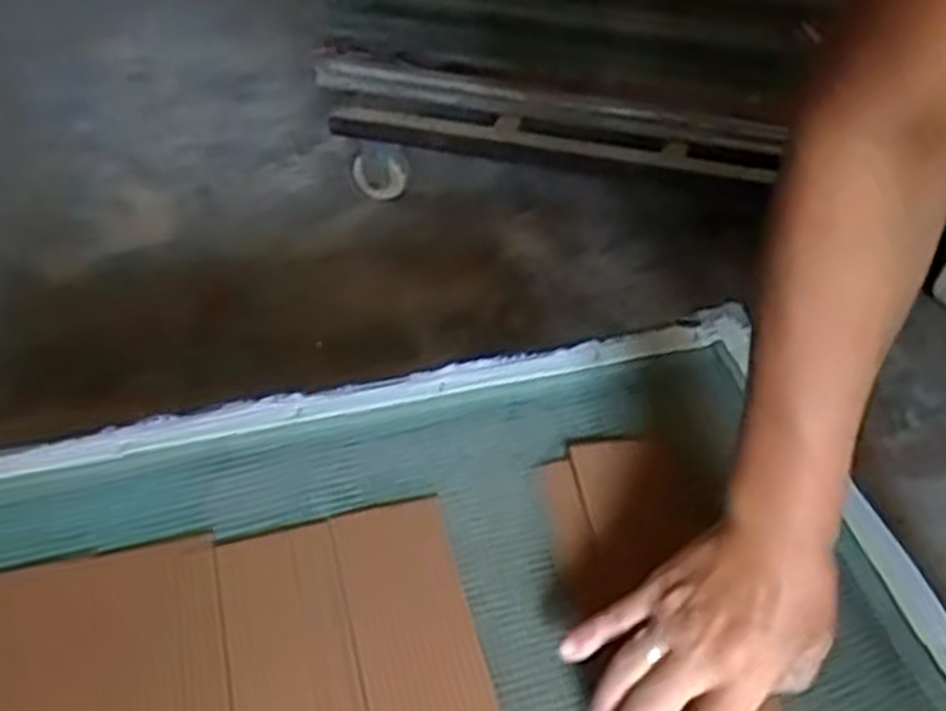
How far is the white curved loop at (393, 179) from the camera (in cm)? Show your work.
Edges: (352, 176), (408, 176)
Actual span ~ 9.8 cm
Span in the image = 408 - 352 = 56 px
Focal length ~ 970 px
Depth = focal length * actual span / span in the image = 970 * 9.8 / 56 = 169.8 cm
